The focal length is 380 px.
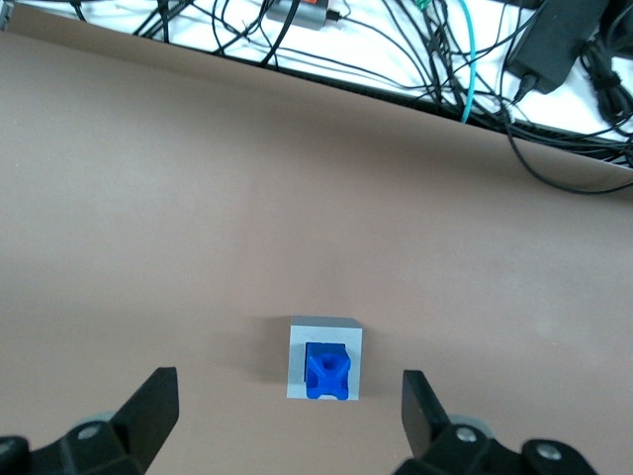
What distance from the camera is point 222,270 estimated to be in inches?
21.72

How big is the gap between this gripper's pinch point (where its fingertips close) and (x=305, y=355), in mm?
336

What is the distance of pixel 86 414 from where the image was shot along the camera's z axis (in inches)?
20.85

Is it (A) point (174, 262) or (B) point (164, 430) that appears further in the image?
(A) point (174, 262)

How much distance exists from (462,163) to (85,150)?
55.9cm

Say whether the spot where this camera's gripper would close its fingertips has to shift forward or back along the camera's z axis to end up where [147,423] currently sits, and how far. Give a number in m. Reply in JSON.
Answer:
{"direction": "back", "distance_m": 0.042}

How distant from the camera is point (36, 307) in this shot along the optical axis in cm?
53.2

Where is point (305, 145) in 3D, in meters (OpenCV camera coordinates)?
(-0.024, -0.137, 0.569)

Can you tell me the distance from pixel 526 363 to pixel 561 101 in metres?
0.415

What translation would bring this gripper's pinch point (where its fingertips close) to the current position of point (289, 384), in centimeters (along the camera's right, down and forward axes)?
(-3.0, 13.0, 32.1)

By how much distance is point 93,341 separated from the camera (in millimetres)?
535

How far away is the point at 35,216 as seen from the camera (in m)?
0.538

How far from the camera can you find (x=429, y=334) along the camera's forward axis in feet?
1.860

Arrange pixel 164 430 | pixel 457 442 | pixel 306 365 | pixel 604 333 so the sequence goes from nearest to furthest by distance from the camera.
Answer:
pixel 457 442 → pixel 164 430 → pixel 306 365 → pixel 604 333

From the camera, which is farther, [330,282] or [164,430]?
[330,282]

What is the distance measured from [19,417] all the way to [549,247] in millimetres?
808

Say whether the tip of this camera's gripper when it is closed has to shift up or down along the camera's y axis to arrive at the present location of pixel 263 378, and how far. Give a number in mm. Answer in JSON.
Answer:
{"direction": "down", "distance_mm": 149}

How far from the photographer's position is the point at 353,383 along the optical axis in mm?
481

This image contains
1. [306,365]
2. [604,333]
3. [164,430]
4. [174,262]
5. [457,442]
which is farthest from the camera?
[604,333]

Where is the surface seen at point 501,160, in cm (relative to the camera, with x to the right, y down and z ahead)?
(28.1, -12.0, 58.9)

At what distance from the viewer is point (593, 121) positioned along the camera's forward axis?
23.72 inches

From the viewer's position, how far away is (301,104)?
572mm

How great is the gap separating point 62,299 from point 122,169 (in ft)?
0.663

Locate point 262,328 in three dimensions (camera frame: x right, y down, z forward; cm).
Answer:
(-8.5, 13.0, 55.2)

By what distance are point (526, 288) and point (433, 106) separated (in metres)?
0.316

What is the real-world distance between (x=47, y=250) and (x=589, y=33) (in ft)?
2.822

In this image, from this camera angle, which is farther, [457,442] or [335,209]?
[335,209]
